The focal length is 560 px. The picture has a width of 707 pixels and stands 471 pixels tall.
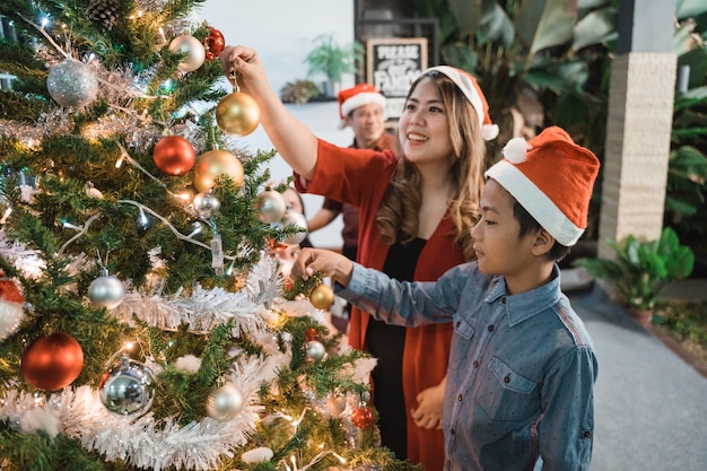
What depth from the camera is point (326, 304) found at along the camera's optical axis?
51.4 inches

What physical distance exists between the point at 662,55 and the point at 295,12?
318 centimetres

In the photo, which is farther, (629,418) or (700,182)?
(700,182)

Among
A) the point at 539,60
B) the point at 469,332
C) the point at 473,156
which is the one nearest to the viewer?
the point at 469,332

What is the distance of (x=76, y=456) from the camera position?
2.94ft

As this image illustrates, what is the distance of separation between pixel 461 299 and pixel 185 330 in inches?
29.6

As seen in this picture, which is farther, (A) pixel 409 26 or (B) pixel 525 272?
(A) pixel 409 26

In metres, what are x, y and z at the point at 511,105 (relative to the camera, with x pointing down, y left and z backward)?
(-1.44, -1.74, -6.22)

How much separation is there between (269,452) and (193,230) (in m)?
0.45

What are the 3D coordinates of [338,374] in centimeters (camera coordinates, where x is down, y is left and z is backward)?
(30, 3, -123)

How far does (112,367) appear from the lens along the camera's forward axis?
0.95 metres

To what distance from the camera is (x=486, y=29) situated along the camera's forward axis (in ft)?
19.6

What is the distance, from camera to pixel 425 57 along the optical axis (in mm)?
5430

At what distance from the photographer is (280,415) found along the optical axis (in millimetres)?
1257

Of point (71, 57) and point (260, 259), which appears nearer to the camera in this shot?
point (71, 57)

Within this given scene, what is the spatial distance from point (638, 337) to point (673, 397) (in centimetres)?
92

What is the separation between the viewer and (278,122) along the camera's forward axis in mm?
1504

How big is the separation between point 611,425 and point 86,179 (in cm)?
304

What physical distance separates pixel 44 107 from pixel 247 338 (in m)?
0.59

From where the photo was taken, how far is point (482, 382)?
4.45ft

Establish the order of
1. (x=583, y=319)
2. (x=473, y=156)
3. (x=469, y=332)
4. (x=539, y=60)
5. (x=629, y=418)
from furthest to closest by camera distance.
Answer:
1. (x=539, y=60)
2. (x=583, y=319)
3. (x=629, y=418)
4. (x=473, y=156)
5. (x=469, y=332)

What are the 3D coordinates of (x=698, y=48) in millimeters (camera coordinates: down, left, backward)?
(-1754, -3229, -5262)

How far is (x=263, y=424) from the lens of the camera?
1.24 meters
